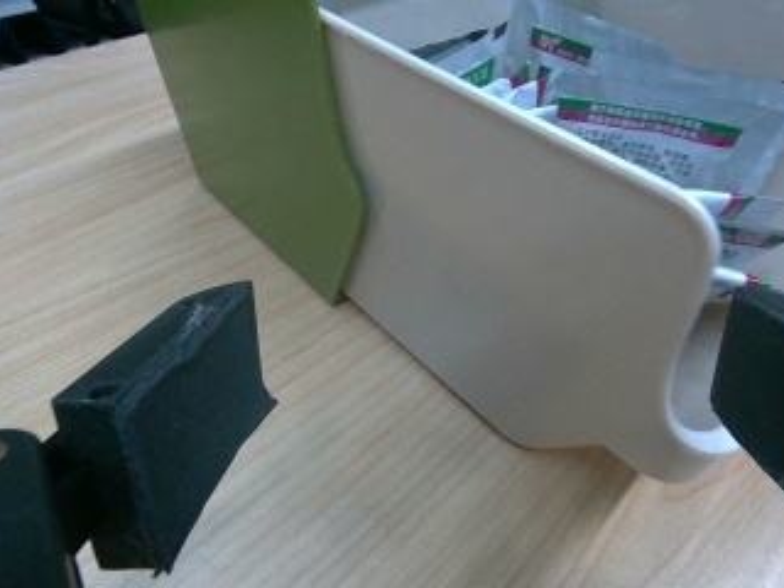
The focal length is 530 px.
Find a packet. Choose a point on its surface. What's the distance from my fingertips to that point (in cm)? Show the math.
Where the fingertips would meet: pixel (486, 324), depth: about 11.2 cm
Packet: pixel (706, 140), depth: about 17.2 cm
Ahead = object depth - fingertip depth = 17.2 - 11.2 = 6.0 cm
Right of the fingertips: about 7.7 cm
Down from the fingertips: about -5.6 cm
Straight-line distance = sqrt(ahead^2 + right^2 + down^2) = sqrt(6.0^2 + 7.7^2 + (-5.6)^2) = 11.3 cm
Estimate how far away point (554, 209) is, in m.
0.096
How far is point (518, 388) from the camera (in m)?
0.154
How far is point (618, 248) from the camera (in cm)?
9.0
